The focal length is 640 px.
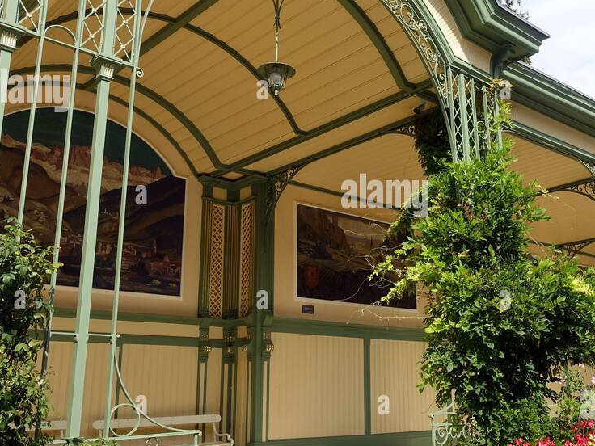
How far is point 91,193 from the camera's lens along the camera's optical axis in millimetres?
4786

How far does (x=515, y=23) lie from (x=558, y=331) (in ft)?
14.6

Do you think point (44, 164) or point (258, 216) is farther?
point (258, 216)

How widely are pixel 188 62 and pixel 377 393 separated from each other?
24.6 feet

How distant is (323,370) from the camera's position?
12.3 metres

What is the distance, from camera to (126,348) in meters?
10.5

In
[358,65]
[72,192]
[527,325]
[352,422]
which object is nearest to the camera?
[527,325]

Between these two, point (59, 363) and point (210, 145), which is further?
point (210, 145)

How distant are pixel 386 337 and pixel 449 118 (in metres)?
6.67

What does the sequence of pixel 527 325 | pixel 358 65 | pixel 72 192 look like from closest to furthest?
1. pixel 527 325
2. pixel 358 65
3. pixel 72 192

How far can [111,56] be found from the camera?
198 inches

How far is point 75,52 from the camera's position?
16.1ft

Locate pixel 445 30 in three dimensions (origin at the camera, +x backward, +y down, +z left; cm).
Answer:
(-824, -253, -195)

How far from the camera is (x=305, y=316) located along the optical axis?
1235 centimetres

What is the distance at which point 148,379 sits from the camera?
1067 centimetres

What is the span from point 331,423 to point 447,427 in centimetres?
551

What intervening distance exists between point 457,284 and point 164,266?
19.6 feet

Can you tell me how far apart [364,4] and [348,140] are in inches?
119

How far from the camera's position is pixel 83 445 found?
13.4 feet

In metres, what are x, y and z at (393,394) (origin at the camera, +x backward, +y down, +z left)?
(-13.34, 3.64, -2.03)

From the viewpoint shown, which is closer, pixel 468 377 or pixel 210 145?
pixel 468 377

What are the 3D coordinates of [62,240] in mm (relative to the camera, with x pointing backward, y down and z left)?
(-10188, 267, 3479)

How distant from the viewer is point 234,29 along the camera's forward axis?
28.4 ft
